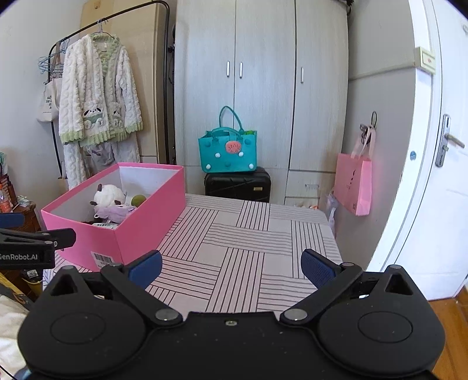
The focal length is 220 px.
Operator: As seen in the photo, which lies farther from the camera: the pink box or the black suitcase?
(A) the black suitcase
(B) the pink box
Robot: (A)
Operator: Determine whether the teal handbag is narrower than 100 mm.
(A) No
(B) Yes
Robot: (A)
